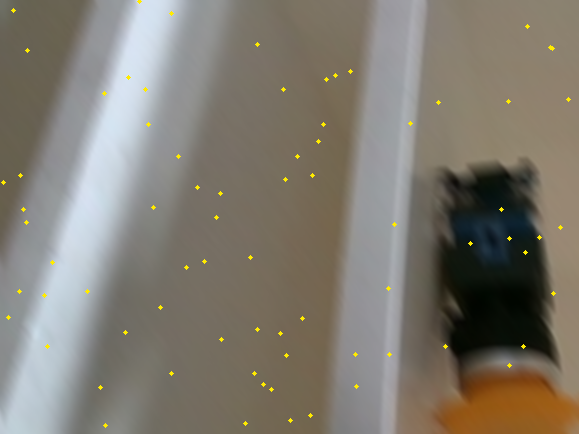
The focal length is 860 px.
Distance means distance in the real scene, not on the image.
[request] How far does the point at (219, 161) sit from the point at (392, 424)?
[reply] The distance of the point at (392, 424) from the point at (219, 161) is about 11.1cm.
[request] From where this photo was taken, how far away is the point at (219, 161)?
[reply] From where the picture was taken, the point at (219, 161) is about 24.3cm away.
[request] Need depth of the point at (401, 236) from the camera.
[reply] The camera is separated from the point at (401, 236) by 16.8cm.
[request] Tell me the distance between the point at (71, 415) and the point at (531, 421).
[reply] Taking depth into account, the point at (71, 415) and the point at (531, 421) are 11.1cm apart.
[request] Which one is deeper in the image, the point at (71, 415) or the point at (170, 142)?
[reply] Depth comparison of the point at (170, 142) and the point at (71, 415): the farther is the point at (170, 142).
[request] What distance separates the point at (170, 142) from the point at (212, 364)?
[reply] The point at (212, 364) lies at a distance from the point at (170, 142) of about 6.0cm.
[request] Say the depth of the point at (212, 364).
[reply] In this image, the depth of the point at (212, 364) is roughly 23.2cm.
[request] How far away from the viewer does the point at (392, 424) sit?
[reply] The distance from the camera to the point at (392, 424) is 15.3cm.
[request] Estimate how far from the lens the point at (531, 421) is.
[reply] The distance between the lens and the point at (531, 421) is 21.6cm.
